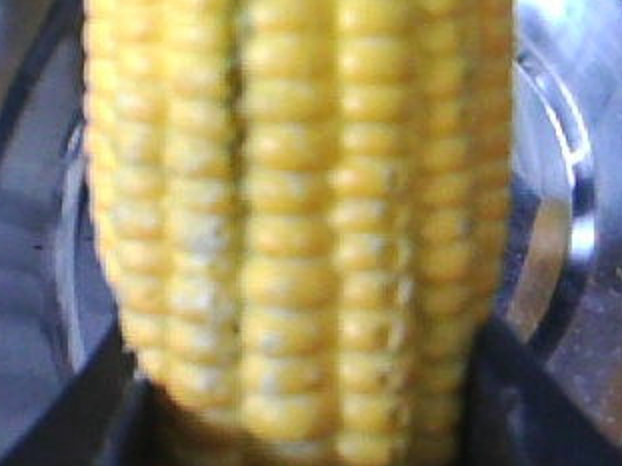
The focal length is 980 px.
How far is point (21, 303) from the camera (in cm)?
26.9
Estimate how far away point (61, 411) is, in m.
0.089
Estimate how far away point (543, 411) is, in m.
0.087
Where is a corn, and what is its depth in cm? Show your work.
Pixel: (301, 1)
Opposite edges: (89, 122), (509, 122)
Apparent size = 509 − 89 = 420 px
Actual size ≈ 4.0 cm
Distance = focal length × actual size / apparent size = 980 × 4.0 / 420 = 9.3 cm
